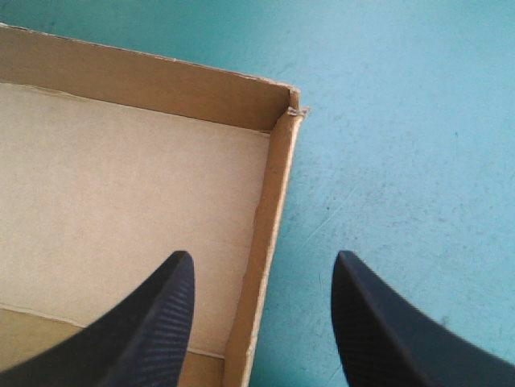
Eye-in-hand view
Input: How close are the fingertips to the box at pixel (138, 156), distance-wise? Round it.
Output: 0.21 m
